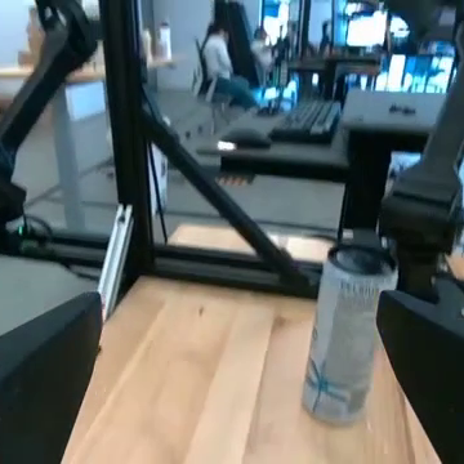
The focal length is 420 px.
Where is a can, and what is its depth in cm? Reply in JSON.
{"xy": [358, 266], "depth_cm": 32.4}
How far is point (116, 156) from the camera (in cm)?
52.5
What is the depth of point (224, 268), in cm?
59.4
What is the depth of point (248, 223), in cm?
53.0
